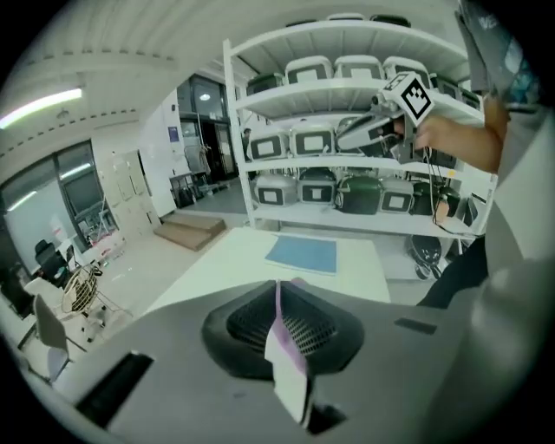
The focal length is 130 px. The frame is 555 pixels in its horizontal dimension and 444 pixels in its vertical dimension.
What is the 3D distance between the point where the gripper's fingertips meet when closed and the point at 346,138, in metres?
0.254

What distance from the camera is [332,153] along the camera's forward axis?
2.497ft

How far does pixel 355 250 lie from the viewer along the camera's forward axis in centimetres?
39.4

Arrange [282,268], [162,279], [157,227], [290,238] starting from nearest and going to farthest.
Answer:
[282,268] → [290,238] → [162,279] → [157,227]

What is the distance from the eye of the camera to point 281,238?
1.629 ft

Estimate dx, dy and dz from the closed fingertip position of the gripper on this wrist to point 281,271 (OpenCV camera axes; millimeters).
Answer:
(4, 97, 254)

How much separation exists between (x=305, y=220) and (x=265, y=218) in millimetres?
309

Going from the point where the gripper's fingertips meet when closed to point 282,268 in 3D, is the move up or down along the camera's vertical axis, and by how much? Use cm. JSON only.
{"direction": "down", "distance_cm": 9.0}

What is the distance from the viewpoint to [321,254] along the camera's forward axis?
39.5cm

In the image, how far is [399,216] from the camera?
766 millimetres

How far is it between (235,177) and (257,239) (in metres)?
5.194

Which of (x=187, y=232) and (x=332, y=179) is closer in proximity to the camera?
(x=332, y=179)

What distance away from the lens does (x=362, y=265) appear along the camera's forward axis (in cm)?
33.3

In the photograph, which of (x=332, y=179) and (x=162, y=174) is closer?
(x=332, y=179)

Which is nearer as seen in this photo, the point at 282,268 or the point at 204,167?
the point at 282,268

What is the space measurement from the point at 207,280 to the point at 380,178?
3.826ft

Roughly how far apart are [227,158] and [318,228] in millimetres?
4856

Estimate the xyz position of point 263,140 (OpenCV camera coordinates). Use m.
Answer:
(-0.101, -0.573, 0.854)

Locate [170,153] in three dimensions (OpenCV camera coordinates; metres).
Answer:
(-2.858, -1.804, 2.691)

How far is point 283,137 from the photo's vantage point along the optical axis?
0.814 m

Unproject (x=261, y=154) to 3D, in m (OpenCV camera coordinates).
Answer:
(-0.117, -0.487, 0.906)

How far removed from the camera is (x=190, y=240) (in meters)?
1.828

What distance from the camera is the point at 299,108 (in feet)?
2.899

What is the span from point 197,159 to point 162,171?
140.8 cm

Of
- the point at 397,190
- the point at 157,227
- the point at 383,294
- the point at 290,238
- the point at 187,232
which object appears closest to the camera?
the point at 383,294

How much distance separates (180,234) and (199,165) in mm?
2836

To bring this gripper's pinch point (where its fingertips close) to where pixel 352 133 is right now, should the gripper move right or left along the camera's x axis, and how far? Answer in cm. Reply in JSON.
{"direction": "right", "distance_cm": 12.8}
